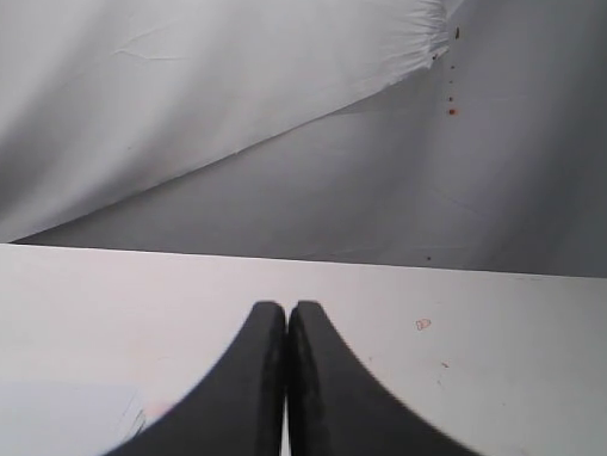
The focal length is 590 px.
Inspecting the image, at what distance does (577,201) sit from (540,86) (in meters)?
0.195

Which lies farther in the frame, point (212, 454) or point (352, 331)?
point (352, 331)

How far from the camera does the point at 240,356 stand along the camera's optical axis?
93mm

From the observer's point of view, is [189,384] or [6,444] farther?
[189,384]

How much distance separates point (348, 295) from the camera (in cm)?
63.9

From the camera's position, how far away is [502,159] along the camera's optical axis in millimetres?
944

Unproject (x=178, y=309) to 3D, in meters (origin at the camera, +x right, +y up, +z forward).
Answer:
(-0.129, -0.084, 0.604)

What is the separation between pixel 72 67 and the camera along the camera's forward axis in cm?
92.8

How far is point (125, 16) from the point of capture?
895 mm

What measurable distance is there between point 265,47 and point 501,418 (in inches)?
25.14

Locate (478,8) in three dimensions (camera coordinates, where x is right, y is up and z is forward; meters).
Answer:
(0.255, 0.320, 0.867)

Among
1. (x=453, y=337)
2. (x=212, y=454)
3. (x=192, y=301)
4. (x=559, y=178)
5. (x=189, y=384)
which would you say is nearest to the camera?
(x=212, y=454)

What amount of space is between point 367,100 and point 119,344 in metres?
0.557

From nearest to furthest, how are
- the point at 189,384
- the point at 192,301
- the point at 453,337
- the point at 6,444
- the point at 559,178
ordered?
1. the point at 6,444
2. the point at 189,384
3. the point at 453,337
4. the point at 192,301
5. the point at 559,178

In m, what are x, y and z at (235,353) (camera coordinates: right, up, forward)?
(-0.011, -0.020, 0.093)

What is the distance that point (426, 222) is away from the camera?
0.995m

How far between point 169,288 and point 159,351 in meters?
0.121

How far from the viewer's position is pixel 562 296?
65.3 cm

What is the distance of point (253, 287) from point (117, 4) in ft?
1.724

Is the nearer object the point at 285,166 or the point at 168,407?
the point at 168,407

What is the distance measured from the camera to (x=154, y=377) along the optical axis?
499 mm

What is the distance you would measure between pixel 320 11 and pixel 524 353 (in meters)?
0.570

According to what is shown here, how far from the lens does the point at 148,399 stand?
0.473m
